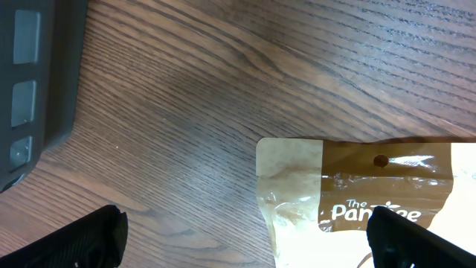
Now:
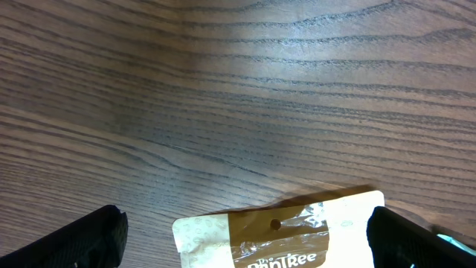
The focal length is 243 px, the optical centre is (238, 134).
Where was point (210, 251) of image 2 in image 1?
[294, 178]
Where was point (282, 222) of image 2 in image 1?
[390, 159]
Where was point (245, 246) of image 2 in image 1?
[340, 177]
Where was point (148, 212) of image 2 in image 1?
[235, 123]
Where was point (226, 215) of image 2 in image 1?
[321, 142]
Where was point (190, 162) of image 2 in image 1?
[297, 69]
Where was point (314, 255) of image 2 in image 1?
[418, 214]
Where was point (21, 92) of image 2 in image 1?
out of view
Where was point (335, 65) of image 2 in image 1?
out of view
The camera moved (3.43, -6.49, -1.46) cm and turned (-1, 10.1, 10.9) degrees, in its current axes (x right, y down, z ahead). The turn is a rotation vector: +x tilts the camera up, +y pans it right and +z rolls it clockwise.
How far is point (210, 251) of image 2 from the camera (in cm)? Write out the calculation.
In image 1: (294, 178)
Lens distortion: small
Without the rotation = (294, 178) rotated by (1, -10.1, -10.9) degrees = (257, 165)
Parallax in y = 165 − 251 = -86 px
Pixels from centre = 165 − 134 = 31 px
Depth = (focal length × move down − pixels from centre × move ahead) / parallax = (243 × (-6.49) − 31 × (-1.46)) / (-86) = (-1577.07 − (-45.26)) / (-86) = -1531.81 / (-86) = 17.8 cm
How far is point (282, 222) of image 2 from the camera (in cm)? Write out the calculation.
In image 1: (390, 159)
Lens distortion: small
Without the rotation = (390, 159) rotated by (1, -10.1, -10.9) degrees = (337, 130)
Parallax in y = 130 − 222 = -92 px
Pixels from centre = 130 − 134 = -4 px
Depth = (focal length × move down − pixels from centre × move ahead) / parallax = (243 × (-6.49) − (-4) × (-1.46)) / (-92) = (-1577.07 − 5.84) / (-92) = -1582.91 / (-92) = 17.2 cm
